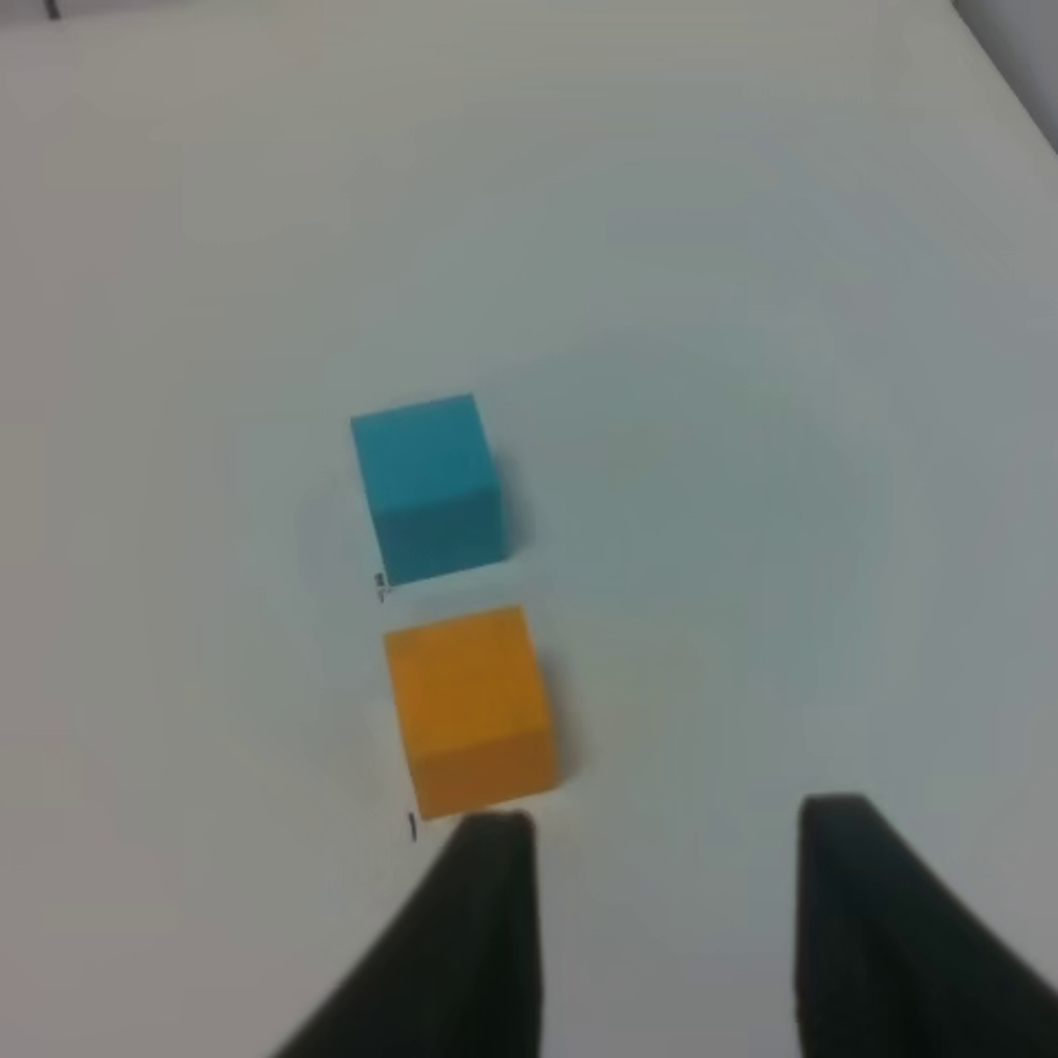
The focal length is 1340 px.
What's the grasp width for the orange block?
4.0 cm

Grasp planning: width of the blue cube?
4.0 cm

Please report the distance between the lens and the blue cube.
42.5 cm

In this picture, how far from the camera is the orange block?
37.0 cm

